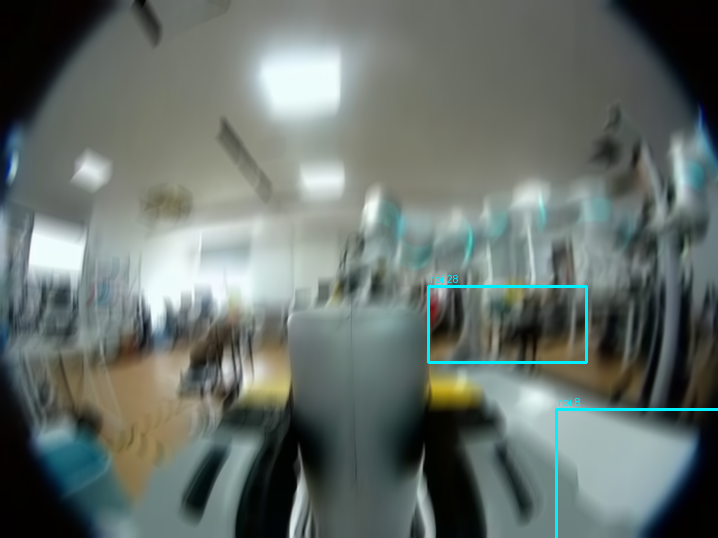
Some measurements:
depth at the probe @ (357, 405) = 0.07 m.
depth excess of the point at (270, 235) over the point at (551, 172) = 2.12 m.
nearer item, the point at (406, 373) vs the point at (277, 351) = The point at (406, 373).
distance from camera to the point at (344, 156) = 2.59 m.
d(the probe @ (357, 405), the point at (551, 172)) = 4.11 m.
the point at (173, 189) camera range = 2.46 m.
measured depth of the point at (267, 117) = 1.68 m.
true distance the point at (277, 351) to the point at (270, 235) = 2.34 m.
